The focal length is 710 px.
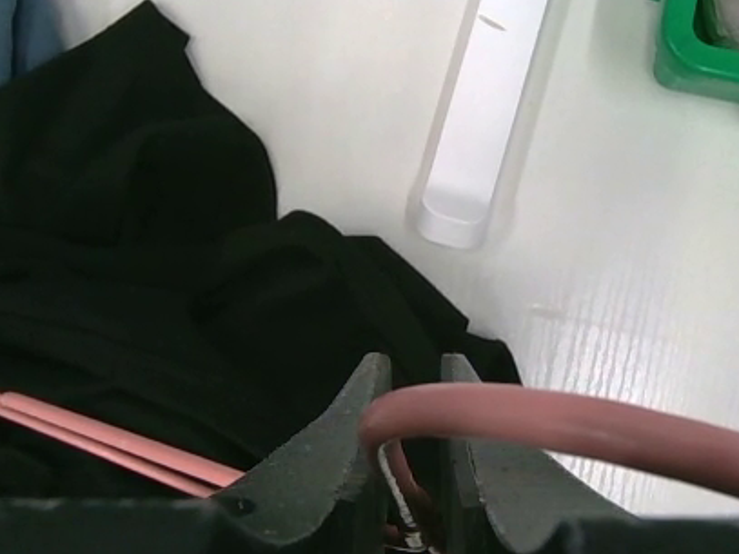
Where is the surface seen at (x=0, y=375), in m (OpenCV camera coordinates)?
(-0.131, 0.035, 0.265)

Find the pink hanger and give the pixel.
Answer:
(636, 418)

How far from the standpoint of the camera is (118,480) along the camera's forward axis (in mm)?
266

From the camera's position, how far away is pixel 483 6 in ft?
1.01

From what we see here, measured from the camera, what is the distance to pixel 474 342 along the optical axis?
0.29 meters

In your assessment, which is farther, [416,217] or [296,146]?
[296,146]

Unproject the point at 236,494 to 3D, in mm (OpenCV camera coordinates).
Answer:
(-14, 24, 80)

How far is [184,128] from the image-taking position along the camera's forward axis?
1.003 feet

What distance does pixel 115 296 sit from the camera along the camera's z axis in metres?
0.26

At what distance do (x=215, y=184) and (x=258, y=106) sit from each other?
1.80 inches

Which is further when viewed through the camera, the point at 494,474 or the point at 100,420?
the point at 100,420

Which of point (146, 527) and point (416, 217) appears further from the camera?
point (416, 217)

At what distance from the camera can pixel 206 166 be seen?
310 mm

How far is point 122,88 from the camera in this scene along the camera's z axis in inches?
12.47

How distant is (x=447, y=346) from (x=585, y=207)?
94 mm

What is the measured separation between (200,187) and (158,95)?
48 millimetres

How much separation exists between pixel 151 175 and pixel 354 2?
0.12m

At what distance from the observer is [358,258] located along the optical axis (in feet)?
0.83
